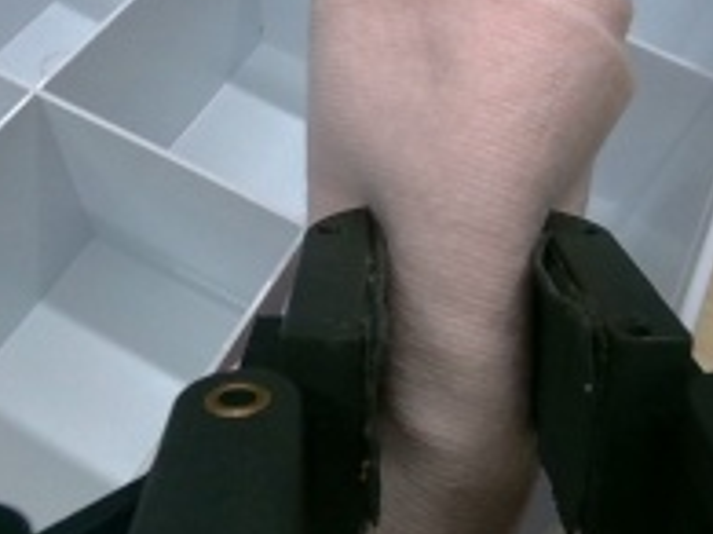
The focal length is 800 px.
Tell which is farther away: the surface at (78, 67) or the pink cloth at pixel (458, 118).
the surface at (78, 67)

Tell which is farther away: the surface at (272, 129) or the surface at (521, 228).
the surface at (272, 129)

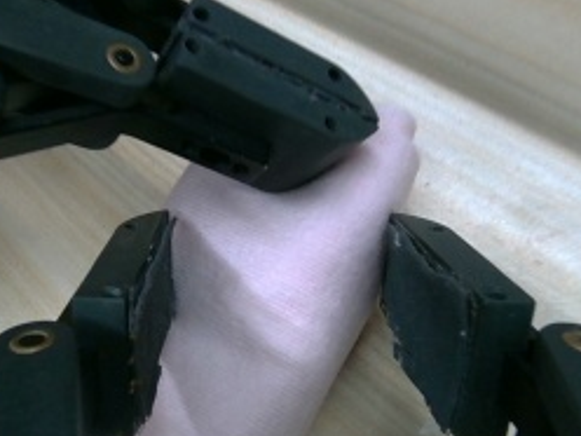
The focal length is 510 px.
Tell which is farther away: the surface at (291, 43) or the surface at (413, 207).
the surface at (413, 207)

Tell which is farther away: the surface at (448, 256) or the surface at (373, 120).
the surface at (373, 120)

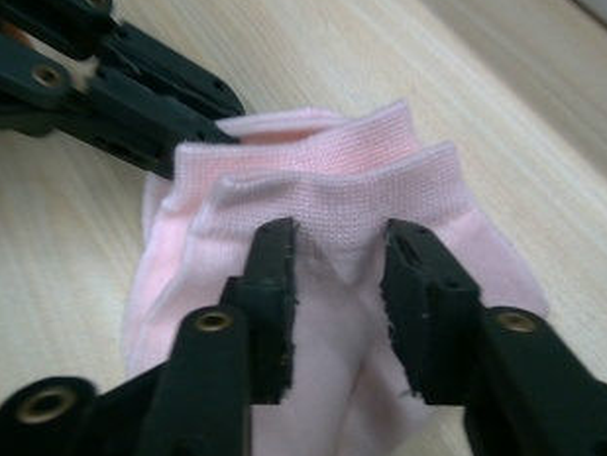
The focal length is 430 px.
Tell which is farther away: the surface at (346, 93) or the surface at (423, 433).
the surface at (346, 93)

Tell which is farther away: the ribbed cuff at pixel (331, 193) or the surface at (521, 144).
the surface at (521, 144)

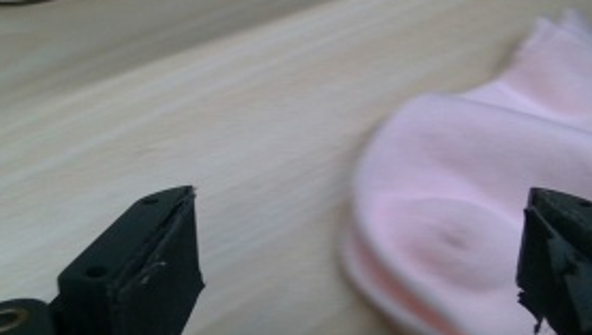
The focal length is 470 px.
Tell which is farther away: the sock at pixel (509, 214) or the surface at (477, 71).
the surface at (477, 71)

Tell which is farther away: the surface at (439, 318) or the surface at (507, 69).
the surface at (507, 69)

